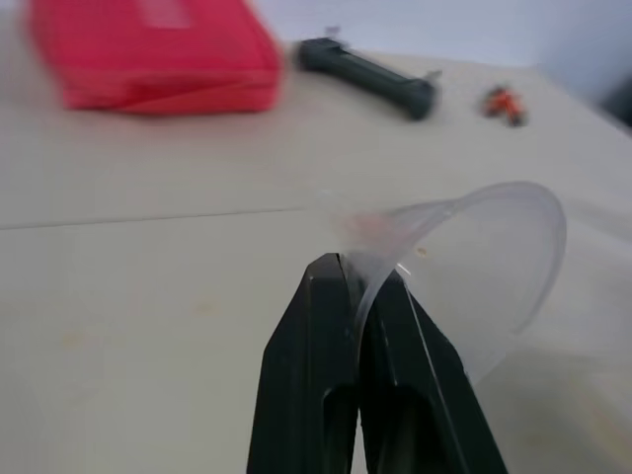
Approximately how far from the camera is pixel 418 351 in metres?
0.061

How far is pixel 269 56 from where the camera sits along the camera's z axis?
17.34 inches

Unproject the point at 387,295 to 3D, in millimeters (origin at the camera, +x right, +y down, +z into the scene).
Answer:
(13, 10, 69)

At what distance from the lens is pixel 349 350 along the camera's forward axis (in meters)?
0.060

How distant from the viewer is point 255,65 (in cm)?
42.8

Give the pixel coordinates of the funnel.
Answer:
(474, 268)

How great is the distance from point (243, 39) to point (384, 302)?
1.505 ft

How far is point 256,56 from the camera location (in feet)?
1.425

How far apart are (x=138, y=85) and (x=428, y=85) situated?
1.284 ft

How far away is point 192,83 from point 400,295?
15.79 inches

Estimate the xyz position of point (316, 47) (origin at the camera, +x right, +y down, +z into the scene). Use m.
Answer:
(0.001, -0.285, 0.578)

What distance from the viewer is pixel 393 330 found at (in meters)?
0.063

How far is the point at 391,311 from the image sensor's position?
0.218 ft

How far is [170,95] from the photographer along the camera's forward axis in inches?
15.74
